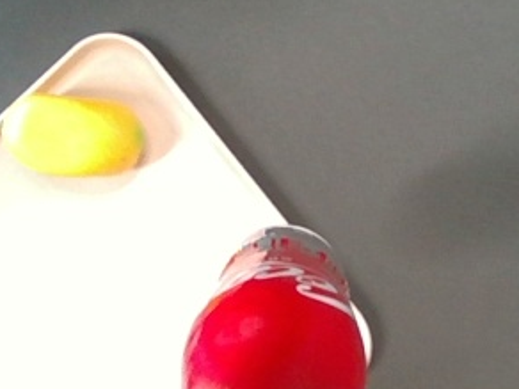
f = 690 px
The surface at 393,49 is 0 millimetres above the work surface.
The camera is 414 millimetres above the work surface.
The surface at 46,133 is 46 millimetres above the work surface.
